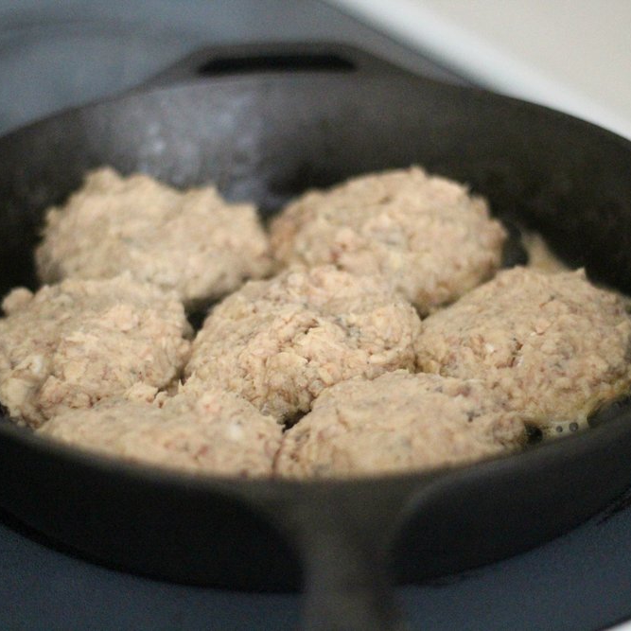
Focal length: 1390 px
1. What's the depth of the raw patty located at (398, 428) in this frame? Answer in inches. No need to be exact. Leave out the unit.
18
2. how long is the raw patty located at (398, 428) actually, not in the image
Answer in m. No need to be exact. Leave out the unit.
0.08
